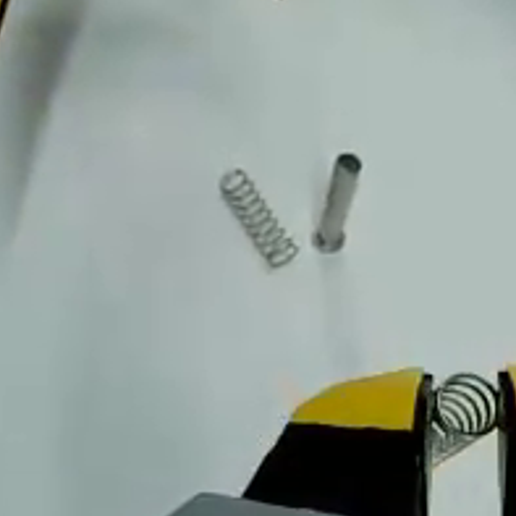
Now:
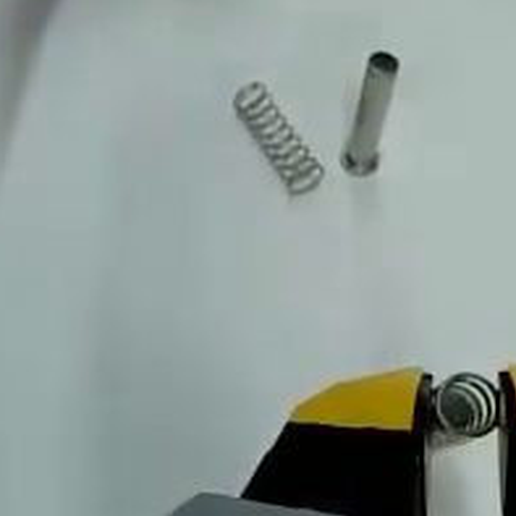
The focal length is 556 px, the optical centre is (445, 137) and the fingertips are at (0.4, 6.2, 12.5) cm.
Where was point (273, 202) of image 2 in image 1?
[253, 274]
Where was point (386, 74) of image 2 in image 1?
[351, 173]
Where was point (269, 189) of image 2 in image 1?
[249, 262]
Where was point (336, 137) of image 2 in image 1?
[308, 219]
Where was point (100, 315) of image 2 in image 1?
[96, 367]
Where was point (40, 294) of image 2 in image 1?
[51, 350]
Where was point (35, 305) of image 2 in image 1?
[46, 359]
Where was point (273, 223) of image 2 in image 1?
[253, 292]
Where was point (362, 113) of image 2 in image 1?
[331, 201]
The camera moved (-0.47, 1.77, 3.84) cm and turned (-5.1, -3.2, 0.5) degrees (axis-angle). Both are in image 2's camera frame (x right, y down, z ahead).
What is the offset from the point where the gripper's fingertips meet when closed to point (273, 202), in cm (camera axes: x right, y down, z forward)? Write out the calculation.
Same point in image 1: (253, 274)
Lens distortion: too large to triangulate
Depth ≈ 20.9 cm
Right of the camera ≈ -6.7 cm
Down from the camera ≈ 2.6 cm
Offset = (right, down, depth) − fingertips = (-6.7, 2.6, 20.9) − (0.4, 6.2, 12.5) = (-7.1, -3.6, 8.4) cm
Is that point where the fingertips would close? no
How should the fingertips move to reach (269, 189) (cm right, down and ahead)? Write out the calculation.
Same point in image 1: (249, 262)
Lens distortion: too large to triangulate
Depth ≈ 21.2 cm
Right of the camera ≈ -7.0 cm
Down from the camera ≈ 2.1 cm
Offset = (right, down, depth) − fingertips = (-7.0, 2.1, 21.2) − (0.4, 6.2, 12.5) = (-7.4, -4.1, 8.7) cm
Is that point where the fingertips would close? no
